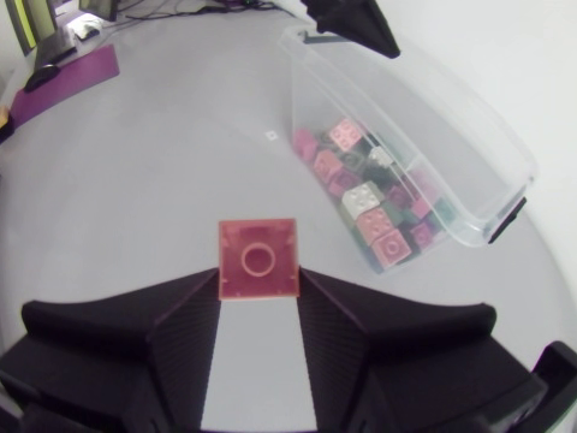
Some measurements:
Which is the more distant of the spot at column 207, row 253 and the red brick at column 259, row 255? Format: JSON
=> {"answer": "spot at column 207, row 253"}
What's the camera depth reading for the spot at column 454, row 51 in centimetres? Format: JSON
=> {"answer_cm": 40.2}
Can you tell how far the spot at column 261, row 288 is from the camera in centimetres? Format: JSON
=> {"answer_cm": 9.8}
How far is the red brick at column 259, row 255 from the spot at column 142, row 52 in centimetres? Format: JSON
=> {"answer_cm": 70.7}
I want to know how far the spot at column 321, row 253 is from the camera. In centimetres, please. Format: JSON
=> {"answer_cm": 32.0}
